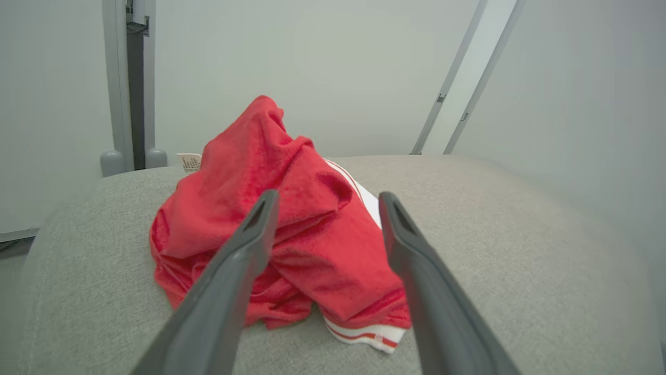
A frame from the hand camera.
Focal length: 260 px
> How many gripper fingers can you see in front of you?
Two fingers
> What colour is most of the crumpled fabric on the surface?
Most of the crumpled fabric is red.
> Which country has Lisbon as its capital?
Portugal
> Give the depth of the point at x=164, y=141 relative to the camera.
22.1 inches.
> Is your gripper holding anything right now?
No, my gripper is open and there is nothing held between its fingers.
